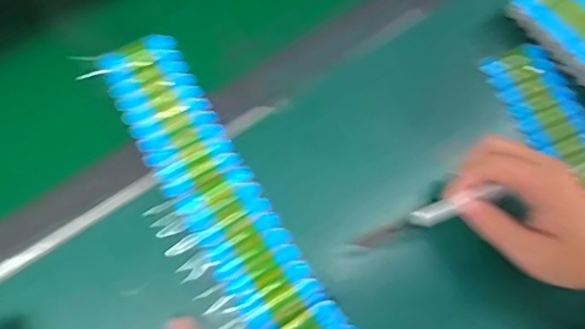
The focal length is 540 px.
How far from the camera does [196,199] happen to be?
1.501 feet

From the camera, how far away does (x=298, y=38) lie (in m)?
0.747

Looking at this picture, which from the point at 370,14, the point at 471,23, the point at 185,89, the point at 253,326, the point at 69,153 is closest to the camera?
the point at 253,326

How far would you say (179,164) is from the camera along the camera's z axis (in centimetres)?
46.2

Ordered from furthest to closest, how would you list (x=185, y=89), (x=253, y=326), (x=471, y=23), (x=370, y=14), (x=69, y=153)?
(x=69, y=153)
(x=370, y=14)
(x=471, y=23)
(x=185, y=89)
(x=253, y=326)

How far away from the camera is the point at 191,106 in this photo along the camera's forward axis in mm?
483

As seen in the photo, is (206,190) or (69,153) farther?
(69,153)

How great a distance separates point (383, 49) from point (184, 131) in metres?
0.338

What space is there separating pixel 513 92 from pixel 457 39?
0.507ft

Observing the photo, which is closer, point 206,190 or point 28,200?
point 206,190

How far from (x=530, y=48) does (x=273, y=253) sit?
0.325 metres

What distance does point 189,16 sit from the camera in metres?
0.767

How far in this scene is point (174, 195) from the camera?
45.5cm

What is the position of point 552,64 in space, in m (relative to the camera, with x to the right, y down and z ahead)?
(0.253, -0.099, 0.520)

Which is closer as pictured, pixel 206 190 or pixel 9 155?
pixel 206 190

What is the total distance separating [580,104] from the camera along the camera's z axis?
1.668 ft

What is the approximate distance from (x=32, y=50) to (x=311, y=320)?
57.2 cm

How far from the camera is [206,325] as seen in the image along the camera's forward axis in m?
0.433

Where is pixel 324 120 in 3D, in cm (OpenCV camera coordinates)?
(4.8, -6.7, 79.9)

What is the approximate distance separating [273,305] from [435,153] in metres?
0.378

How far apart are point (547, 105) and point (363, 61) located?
27.6 cm

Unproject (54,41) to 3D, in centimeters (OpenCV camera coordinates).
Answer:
(-34.2, -17.7, 74.8)

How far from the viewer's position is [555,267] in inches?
15.15
